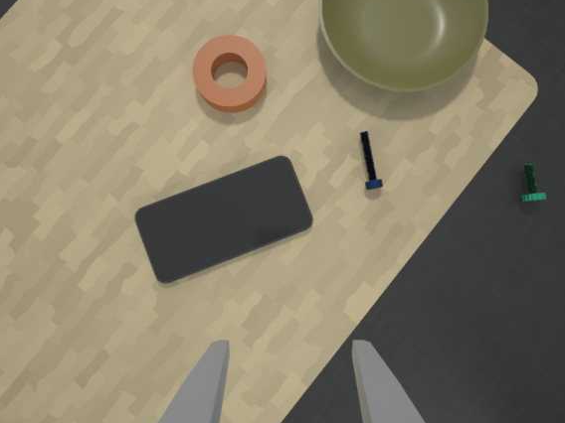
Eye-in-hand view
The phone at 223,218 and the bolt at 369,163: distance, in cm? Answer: 13.7 cm
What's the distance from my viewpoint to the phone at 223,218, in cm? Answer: About 36.8 cm.
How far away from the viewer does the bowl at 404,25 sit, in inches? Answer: Roughly 15.2 in.
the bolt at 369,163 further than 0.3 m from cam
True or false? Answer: True
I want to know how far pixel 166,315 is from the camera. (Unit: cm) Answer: The camera is 37.0 cm from pixel 166,315.
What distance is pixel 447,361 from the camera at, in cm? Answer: I'd say 37.1 cm.
